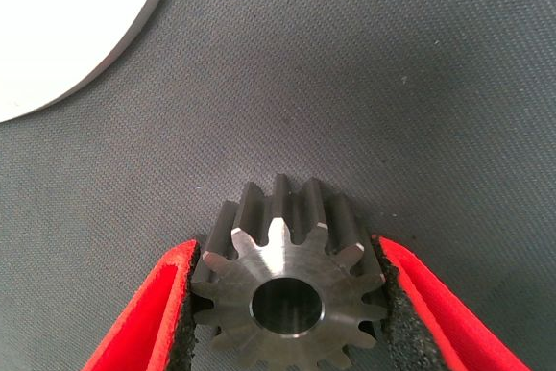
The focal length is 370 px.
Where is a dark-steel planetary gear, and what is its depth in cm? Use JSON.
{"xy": [288, 269], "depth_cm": 7.5}
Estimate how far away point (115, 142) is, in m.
0.096
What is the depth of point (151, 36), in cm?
8.7
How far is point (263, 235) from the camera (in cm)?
7.9
